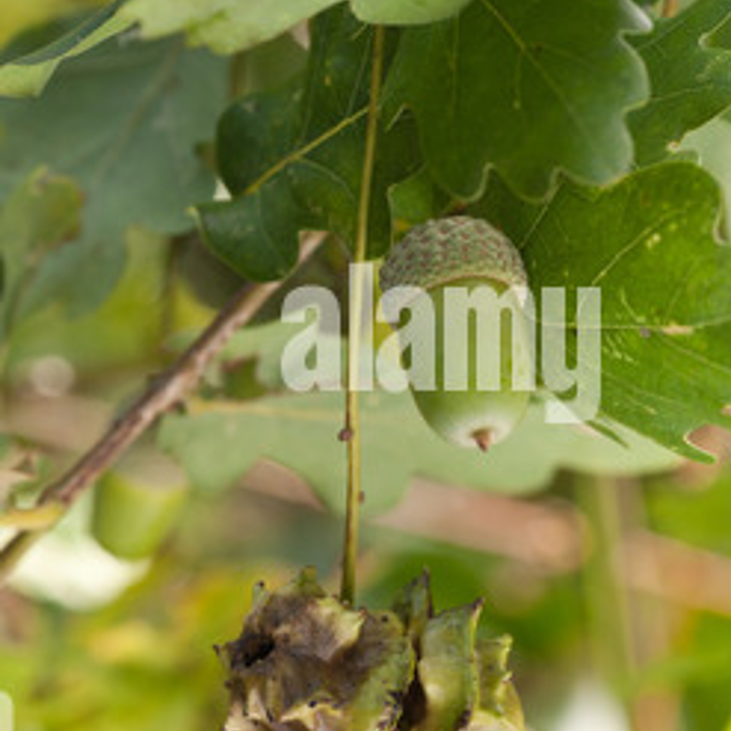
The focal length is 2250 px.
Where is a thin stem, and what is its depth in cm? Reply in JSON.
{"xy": [353, 332], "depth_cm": 30.0}
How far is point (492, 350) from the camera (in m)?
0.287
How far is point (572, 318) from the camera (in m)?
0.296
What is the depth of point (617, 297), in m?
0.290
